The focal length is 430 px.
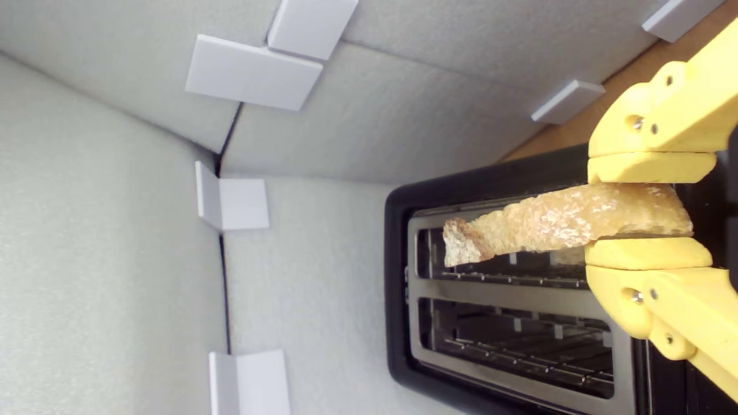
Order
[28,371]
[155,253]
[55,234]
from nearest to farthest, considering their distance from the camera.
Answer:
1. [28,371]
2. [55,234]
3. [155,253]

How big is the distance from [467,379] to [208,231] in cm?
36.4

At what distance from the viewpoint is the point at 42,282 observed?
345 millimetres

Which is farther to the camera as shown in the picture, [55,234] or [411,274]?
[411,274]

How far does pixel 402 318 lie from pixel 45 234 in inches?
15.14

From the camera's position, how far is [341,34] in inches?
18.14

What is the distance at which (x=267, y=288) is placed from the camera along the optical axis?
586 mm

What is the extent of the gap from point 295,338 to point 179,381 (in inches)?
6.85

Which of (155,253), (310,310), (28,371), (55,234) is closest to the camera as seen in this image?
(28,371)

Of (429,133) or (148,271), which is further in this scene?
(429,133)

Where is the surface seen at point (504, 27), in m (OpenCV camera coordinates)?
(0.166, -0.210, 0.488)

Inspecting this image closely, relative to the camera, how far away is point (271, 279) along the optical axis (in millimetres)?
595

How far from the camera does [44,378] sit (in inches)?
12.27

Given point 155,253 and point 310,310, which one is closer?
point 155,253

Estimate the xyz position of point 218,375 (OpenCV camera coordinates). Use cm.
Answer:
(-15.0, 17.5, 47.1)

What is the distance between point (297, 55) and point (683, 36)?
47.1 cm

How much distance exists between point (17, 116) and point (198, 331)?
0.893 ft

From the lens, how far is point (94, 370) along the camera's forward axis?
347mm

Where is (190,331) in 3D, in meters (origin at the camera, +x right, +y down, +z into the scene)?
(-0.177, 0.125, 0.463)

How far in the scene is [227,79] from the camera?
496 mm

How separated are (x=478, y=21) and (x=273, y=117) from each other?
0.273 meters

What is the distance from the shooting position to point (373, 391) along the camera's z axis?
1.901ft

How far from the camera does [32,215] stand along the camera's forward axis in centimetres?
36.6
